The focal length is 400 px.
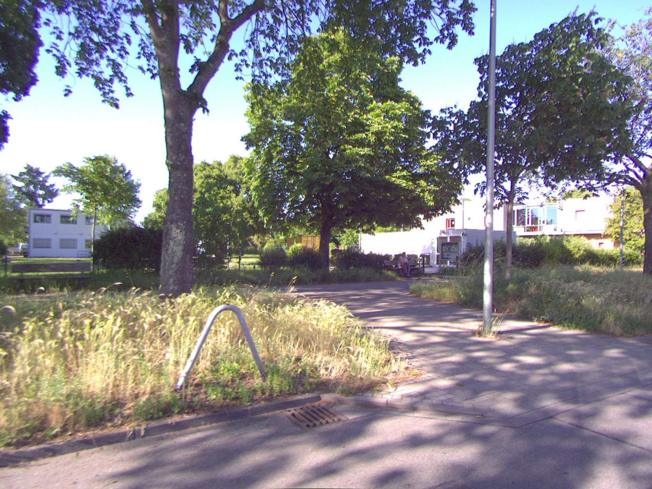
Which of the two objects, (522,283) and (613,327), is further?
(522,283)

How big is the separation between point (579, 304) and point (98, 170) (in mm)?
18808

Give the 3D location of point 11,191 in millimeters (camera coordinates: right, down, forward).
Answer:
(-56771, -9124, 71391)

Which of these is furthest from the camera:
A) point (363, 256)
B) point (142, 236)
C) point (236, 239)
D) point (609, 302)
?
point (363, 256)

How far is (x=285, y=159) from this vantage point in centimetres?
1835

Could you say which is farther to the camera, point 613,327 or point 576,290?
point 576,290

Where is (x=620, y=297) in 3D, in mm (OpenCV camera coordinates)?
(7173, 1235, 9927)

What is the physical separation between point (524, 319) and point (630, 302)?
250 centimetres

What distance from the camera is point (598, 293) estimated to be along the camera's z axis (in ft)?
28.3

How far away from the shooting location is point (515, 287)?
378 inches

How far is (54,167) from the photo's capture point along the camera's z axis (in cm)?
1687

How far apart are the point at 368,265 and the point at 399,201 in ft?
10.7

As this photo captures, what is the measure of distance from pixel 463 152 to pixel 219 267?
9.98 meters

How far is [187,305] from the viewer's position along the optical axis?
527 cm

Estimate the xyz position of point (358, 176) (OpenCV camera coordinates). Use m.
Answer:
(1.36, -2.73, 16.91)

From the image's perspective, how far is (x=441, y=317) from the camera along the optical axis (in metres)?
8.16

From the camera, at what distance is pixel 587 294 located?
8618 millimetres

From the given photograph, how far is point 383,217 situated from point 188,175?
15350 mm

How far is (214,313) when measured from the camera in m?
6.17

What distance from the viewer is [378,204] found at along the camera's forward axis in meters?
17.7

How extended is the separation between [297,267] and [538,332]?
34.1 feet

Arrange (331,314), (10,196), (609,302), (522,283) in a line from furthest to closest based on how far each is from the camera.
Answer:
(10,196) → (522,283) → (609,302) → (331,314)

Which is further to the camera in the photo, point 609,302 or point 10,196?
point 10,196
